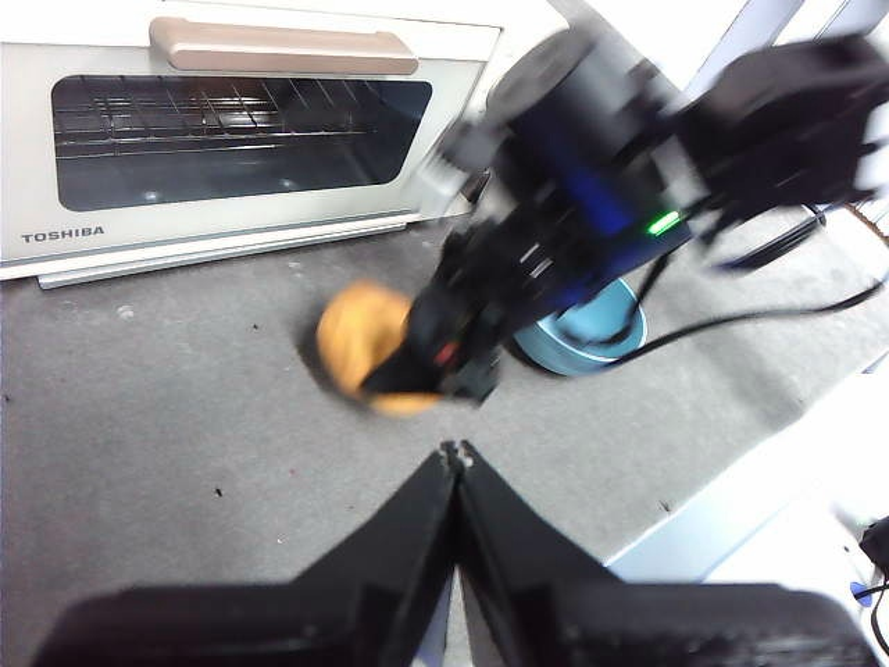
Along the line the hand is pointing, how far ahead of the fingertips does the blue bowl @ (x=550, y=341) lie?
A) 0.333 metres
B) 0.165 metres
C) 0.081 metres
A
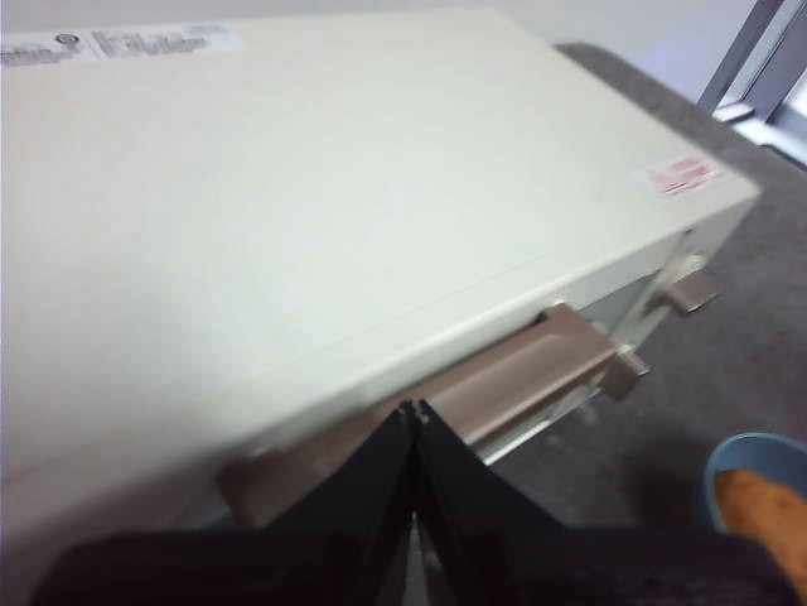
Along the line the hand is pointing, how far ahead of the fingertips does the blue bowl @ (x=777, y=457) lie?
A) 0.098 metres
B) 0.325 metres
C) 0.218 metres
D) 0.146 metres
C
